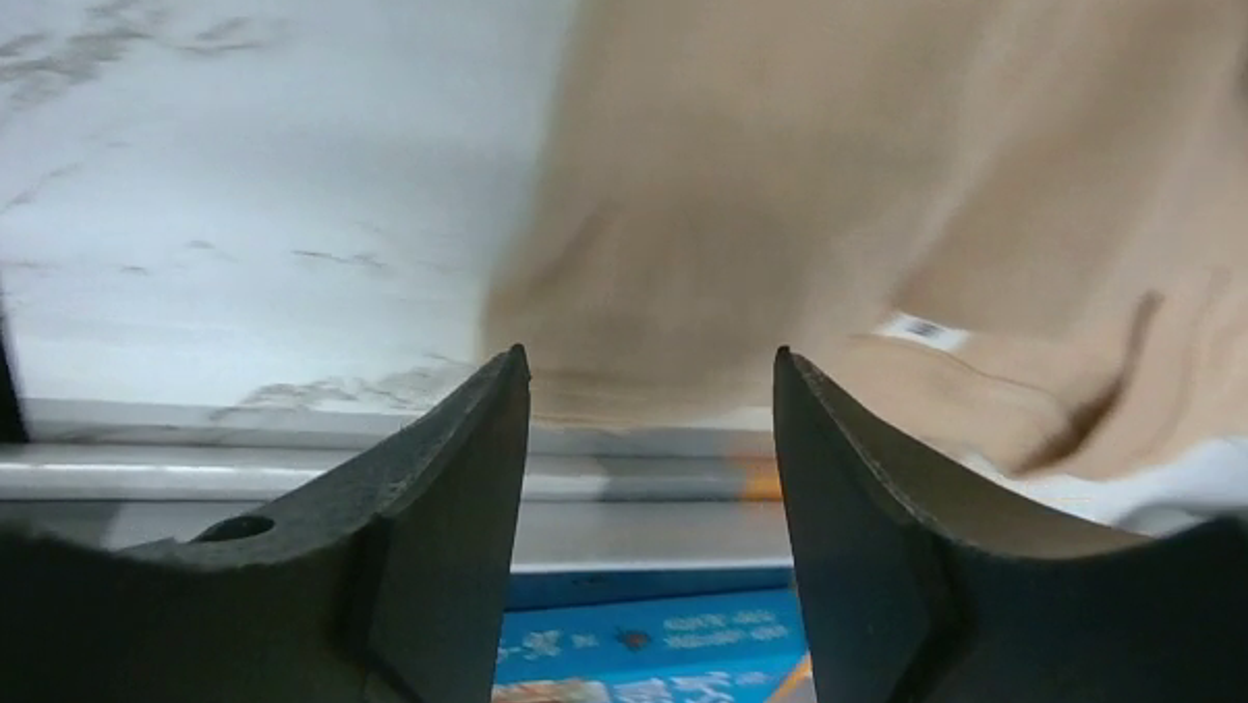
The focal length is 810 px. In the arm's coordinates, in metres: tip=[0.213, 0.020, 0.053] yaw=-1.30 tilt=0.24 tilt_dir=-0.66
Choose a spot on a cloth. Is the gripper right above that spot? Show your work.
Cloth: at (942, 46)
Going straight down, the gripper lands at: (610, 231)
Offset right in the image ~ 0.069 m
Offset up in the image ~ 0.039 m
Image right, in the arm's axes = (cos(yaw), sin(yaw)) = (cos(-1.30), sin(-1.30)) = (0.267, -0.964)
Image up, in the arm's axes = (-sin(yaw), cos(yaw)) = (0.964, 0.267)
Move = offset right * image right + offset up * image up = 0.069 * (0.267, -0.964) + 0.039 * (0.964, 0.267) = (0.056, -0.056) m
Target = tip + move = (0.213, 0.020) + (0.056, -0.056) = (0.269, -0.036) m
Length of the move = sqrt(0.056**2 + (-0.056)**2) = 0.079 m
Lined up (within 0.02 m)? 0.079 >= 0.02, so no
